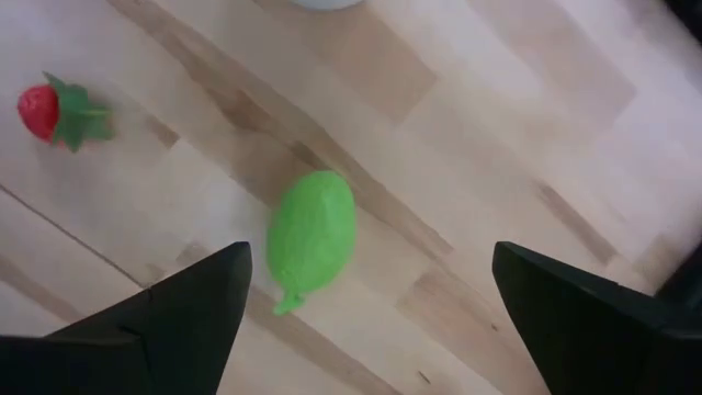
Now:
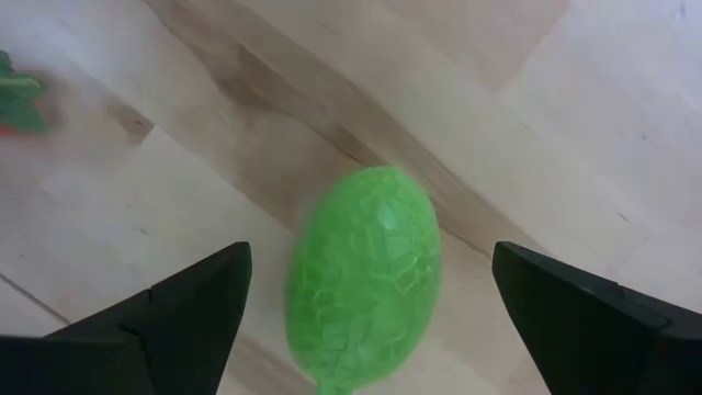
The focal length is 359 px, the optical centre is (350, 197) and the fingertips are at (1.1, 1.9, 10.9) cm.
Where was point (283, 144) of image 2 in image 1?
[264, 152]
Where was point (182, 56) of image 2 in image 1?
[200, 94]
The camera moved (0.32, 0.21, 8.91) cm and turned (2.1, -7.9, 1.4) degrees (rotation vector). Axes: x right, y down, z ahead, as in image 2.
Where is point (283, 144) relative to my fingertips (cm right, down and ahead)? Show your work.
Match in image 1: (264, 152)
Lens distortion: small
Without the rotation = (264, 152) rotated by (-2.1, 7.9, -1.4) degrees = (314, 168)
Parallax in x = 314 - 283 = 31 px
Pixels from centre = 314 - 350 = -36 px
Depth = (focal length * move right - pixels from centre * move ahead) / parallax = (359 * 0.32 - (-36) * 8.91) / 31 = (114.88 - (-320.76)) / 31 = 435.64 / 31 = 14.1 cm
Right of the camera = (x - centre x) * depth / focal length = (283 - 350) * 14.1 / 359 = -2.6 cm
Down from the camera = (y - centre y) * depth / focal length = (144 - 197) * 14.1 / 359 = -2.1 cm
Offset = (right, down, depth) - fingertips = (-2.6, -2.1, 14.1) - (1.1, 1.9, 10.9) = (-3.7, -4.0, 3.2) cm
Between the fingers? no
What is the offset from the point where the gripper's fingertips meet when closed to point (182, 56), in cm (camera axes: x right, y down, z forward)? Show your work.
Match in image 1: (200, 94)
Lens distortion: small
Without the rotation = (200, 94) rotated by (-2.1, 7.9, -1.4) degrees = (254, 115)
Parallax in x = 254 - 182 = 72 px
Pixels from centre = 254 - 350 = -96 px
Depth = (focal length * move right - pixels from centre * move ahead) / parallax = (359 * 0.32 - (-96) * 8.91) / 72 = (114.88 - (-855.36)) / 72 = 970.24 / 72 = 13.5 cm
Right of the camera = (x - centre x) * depth / focal length = (182 - 350) * 13.5 / 359 = -6.3 cm
Down from the camera = (y - centre y) * depth / focal length = (56 - 197) * 13.5 / 359 = -5.3 cm
Offset = (right, down, depth) - fingertips = (-6.3, -5.3, 13.5) - (1.1, 1.9, 10.9) = (-7.4, -7.2, 2.6) cm
Between the fingers? no
